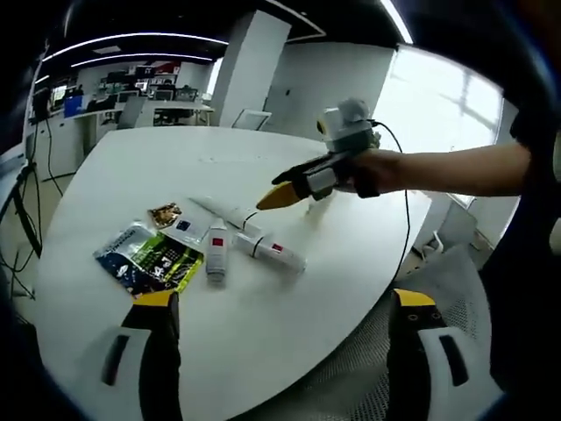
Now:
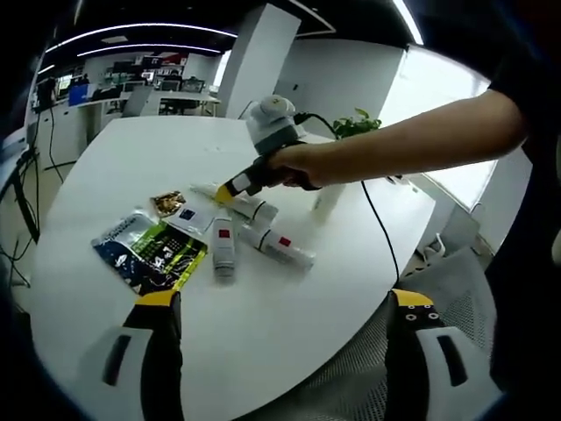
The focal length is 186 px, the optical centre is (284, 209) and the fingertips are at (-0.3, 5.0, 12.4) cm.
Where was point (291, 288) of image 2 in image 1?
[285, 291]
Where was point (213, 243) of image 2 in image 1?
[207, 251]
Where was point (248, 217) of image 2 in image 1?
[238, 227]
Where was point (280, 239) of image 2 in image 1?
[272, 245]
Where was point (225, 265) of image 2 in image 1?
[216, 271]
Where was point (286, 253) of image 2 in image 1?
[279, 259]
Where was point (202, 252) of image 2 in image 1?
[198, 260]
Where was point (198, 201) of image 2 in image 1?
[194, 212]
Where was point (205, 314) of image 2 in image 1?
[202, 317]
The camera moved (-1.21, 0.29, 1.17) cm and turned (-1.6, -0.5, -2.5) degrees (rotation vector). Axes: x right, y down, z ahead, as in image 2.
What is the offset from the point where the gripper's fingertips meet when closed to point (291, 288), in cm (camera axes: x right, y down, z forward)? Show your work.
Same point in image 1: (285, 291)
Lens distortion: small
Corrected for the turn = (285, 291) rotated by (1.6, 0.5, 2.5) degrees = (283, 285)
Disparity in x = 283 − 291 = -8 px, too small to triangulate
Depth ≈ 24.1 cm
Right of the camera ≈ 0.9 cm
Down from the camera ≈ 10.8 cm
From the fingertips = (right, down, depth) − fingertips = (0.9, 10.8, 24.1) − (-0.3, 5.0, 12.4) = (1.2, 5.8, 11.7) cm
Would closing now pinch that exact spot? no
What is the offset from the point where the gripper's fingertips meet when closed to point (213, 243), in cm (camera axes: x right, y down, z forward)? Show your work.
Same point in image 1: (207, 251)
Lens distortion: small
Corrected for the turn = (207, 251) rotated by (1.6, 0.5, 2.5) degrees = (208, 242)
Disparity in x = 208 − 213 = -5 px, too small to triangulate
Depth ≈ 22.8 cm
Right of the camera ≈ -9.4 cm
Down from the camera ≈ 4.4 cm
From the fingertips = (right, down, depth) − fingertips = (-9.4, 4.4, 22.8) − (-0.3, 5.0, 12.4) = (-9.1, -0.6, 10.4) cm
Would closing now pinch that exact spot? no
